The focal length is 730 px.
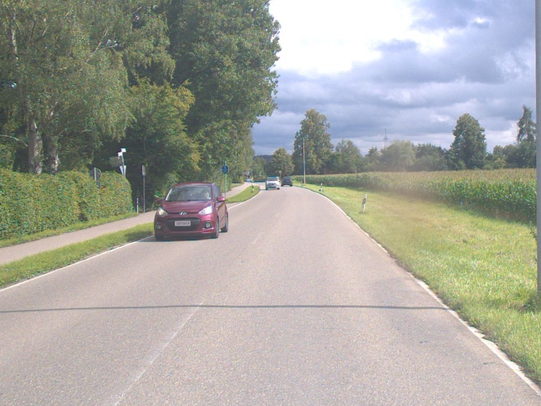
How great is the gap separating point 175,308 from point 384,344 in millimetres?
2974

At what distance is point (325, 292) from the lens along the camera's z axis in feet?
32.5

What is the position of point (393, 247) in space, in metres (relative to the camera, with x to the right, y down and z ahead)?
(2.72, 0.93, 15.92)

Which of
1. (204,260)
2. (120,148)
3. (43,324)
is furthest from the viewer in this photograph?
(120,148)

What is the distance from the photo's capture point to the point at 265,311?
852cm

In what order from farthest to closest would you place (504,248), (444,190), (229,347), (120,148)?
(120,148)
(444,190)
(504,248)
(229,347)

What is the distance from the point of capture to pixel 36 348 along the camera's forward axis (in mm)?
6916

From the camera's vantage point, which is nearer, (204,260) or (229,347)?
(229,347)

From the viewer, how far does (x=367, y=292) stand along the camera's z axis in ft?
32.5

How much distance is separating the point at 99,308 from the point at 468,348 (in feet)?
15.0

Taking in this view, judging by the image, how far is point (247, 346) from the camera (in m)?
6.77

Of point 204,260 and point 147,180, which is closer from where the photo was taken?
point 204,260

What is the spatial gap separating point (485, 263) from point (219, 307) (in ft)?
21.4

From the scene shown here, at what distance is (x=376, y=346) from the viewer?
6.68 m

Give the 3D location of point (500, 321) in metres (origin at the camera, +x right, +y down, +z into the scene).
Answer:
(2.43, 1.20, 7.61)

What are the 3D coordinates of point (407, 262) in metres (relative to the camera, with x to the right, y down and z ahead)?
(2.55, 1.05, 13.39)

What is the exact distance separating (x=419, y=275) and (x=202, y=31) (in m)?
46.4

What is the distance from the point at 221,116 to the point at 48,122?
2343 cm

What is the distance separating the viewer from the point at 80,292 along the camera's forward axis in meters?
10.5

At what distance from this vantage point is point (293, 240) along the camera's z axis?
18568 millimetres

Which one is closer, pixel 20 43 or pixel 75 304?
pixel 75 304

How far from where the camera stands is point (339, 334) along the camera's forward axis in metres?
7.24

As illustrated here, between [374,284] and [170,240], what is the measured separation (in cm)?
976
